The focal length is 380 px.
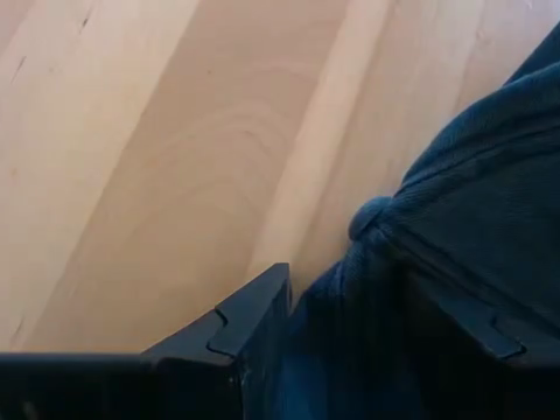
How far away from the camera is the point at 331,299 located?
0.10 meters

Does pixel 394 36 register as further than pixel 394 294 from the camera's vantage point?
Yes

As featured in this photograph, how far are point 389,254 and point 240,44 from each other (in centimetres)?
8.3

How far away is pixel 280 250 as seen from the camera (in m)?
0.11

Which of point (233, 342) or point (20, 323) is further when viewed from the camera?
point (20, 323)

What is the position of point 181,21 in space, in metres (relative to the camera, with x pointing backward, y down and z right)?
(-0.127, -0.062, -0.032)

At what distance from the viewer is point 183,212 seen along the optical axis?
0.11 m

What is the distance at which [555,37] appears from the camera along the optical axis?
9.3 cm

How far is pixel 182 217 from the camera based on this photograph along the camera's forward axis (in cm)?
11.1

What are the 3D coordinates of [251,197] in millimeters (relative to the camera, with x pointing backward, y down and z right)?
(-113, -4, -8)

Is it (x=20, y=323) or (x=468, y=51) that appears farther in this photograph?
(x=468, y=51)

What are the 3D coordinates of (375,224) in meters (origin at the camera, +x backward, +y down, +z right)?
(-0.102, 0.004, 0.026)

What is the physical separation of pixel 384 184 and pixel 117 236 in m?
0.08

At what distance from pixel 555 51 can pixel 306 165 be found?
0.07 metres

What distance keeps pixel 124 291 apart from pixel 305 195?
0.187 ft

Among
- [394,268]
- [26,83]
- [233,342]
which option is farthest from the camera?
[26,83]

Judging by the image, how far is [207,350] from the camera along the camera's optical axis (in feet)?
0.19

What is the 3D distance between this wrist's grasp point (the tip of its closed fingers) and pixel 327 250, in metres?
0.01

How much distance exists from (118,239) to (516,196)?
105 millimetres

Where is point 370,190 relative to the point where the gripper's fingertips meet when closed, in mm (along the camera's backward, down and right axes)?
(-7, -26, 9)

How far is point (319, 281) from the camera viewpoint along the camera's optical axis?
105 mm

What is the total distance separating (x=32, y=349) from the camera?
10.2 cm

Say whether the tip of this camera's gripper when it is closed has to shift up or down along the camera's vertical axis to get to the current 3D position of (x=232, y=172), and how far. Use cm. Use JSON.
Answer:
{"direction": "up", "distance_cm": 3.1}

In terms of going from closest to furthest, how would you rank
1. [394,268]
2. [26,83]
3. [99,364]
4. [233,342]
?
[99,364] → [233,342] → [394,268] → [26,83]

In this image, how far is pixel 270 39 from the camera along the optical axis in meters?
0.13

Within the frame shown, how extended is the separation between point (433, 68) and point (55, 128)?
122mm

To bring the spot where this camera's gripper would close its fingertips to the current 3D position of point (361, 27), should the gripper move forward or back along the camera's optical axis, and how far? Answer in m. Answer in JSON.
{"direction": "forward", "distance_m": 0.021}
